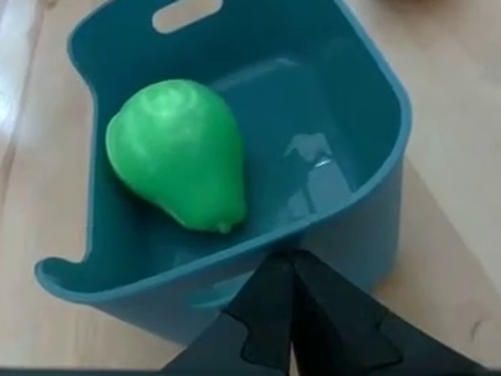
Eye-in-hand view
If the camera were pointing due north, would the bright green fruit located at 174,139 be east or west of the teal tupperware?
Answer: west
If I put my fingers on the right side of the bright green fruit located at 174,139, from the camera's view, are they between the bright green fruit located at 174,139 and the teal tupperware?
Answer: yes
